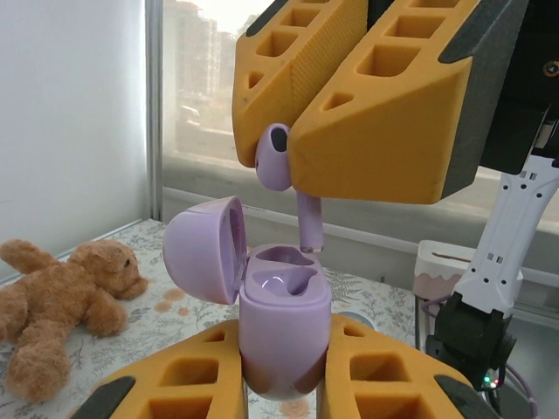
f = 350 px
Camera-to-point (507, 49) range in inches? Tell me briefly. I'd say 3.1 in.
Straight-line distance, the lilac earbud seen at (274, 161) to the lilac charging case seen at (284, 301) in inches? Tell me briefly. Around 1.2 in, point to point.
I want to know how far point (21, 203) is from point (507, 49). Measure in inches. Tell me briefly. Roughly 32.1 in in a straight line.
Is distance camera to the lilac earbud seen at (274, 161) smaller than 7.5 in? yep
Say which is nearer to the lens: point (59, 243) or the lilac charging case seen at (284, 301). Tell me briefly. The lilac charging case seen at (284, 301) is nearer the lens.
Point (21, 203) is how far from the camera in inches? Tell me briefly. The camera is 26.5 in from point (21, 203).
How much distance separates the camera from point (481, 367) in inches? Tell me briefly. Roughly 17.1 in.
